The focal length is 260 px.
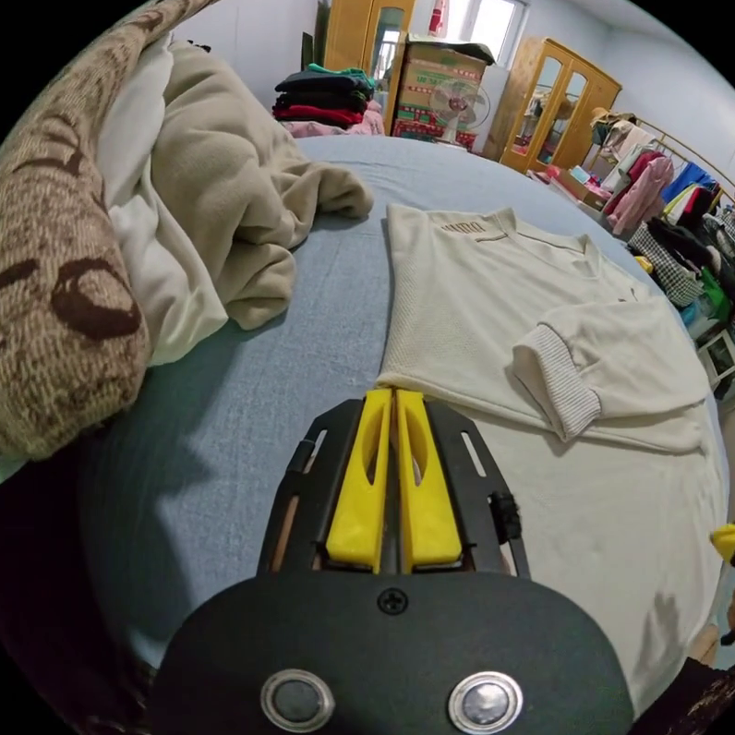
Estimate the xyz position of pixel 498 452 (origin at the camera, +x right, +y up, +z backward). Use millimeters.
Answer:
(95, -61, -168)

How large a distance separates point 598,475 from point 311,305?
0.997ft

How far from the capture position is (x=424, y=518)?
0.065 metres

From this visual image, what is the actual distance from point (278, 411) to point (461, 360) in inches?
5.68

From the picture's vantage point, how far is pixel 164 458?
0.513 ft

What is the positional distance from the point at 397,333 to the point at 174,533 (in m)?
0.222

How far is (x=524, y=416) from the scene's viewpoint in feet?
0.585

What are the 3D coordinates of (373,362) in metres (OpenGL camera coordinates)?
(0.005, 0.004, -0.205)

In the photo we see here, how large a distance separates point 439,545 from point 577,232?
0.654m

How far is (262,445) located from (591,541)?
0.273 meters

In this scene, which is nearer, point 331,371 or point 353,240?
point 331,371

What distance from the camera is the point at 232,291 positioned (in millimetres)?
187

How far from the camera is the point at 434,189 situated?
394 millimetres

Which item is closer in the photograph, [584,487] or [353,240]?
[584,487]

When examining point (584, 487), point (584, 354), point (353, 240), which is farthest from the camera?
point (353, 240)

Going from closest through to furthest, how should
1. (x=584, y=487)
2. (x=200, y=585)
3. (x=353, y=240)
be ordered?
(x=200, y=585)
(x=584, y=487)
(x=353, y=240)

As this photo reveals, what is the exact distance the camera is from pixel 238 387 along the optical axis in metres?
0.189

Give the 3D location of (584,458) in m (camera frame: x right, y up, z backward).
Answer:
(0.188, -0.074, -0.168)

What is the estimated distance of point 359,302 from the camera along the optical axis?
237 millimetres

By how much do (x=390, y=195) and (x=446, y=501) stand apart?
42.9 centimetres

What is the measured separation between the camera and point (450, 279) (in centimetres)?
24.3

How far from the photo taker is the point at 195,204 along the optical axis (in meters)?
0.114
